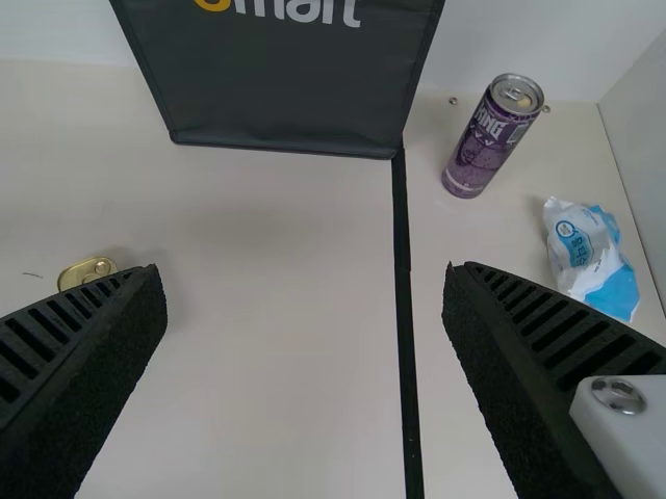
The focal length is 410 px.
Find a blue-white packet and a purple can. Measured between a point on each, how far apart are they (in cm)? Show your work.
Blue-white packet: pixel (590, 269), depth ≈ 43.0 cm
Purple can: pixel (510, 106), depth ≈ 39.5 cm
Gap across the image ≈ 19.0 cm
Depth gap = 43.0 - 39.5 = 3.5 cm
Distance = √(gap across the image² + depth gap²) = √(19.0² + 3.5²) = 19.3 cm
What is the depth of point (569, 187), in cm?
54.7
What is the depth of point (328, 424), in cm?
40.1
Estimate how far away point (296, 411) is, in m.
0.404
